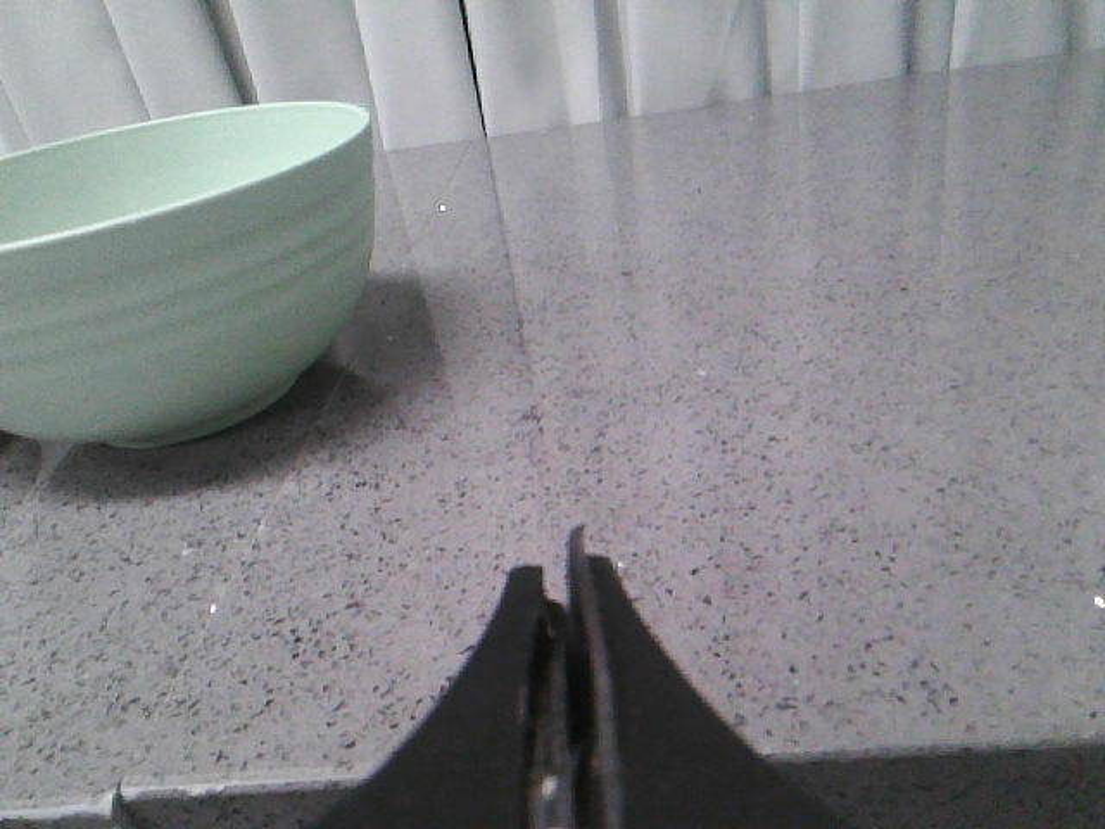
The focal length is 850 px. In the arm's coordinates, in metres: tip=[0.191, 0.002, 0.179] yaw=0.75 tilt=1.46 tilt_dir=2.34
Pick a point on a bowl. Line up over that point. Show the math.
Bowl: pixel (185, 254)
Going straight down, the gripper lands: below the image
Offset right in the image ≈ -0.109 m
Offset up in the image ≈ 0.156 m
Image right, in the arm's axes = (cos(yaw), sin(yaw)) = (cos(0.75), sin(0.75)) = (0.732, 0.682)
Image up, in the arm's axes = (-sin(yaw), cos(yaw)) = (-0.682, 0.732)
Move = offset right × image right + offset up × image up = -0.109 × (0.732, 0.682) + 0.156 × (-0.682, 0.732) = (-0.186, 0.040) m
Goal = tip + move = (0.191, 0.002) + (-0.186, 0.040) = (0.005, 0.042) m
Distance to move = √((-0.186)² + 0.040²) = 0.190 m
Lined up already (within 0.02 m)? 0.190 ≥ 0.02, so no
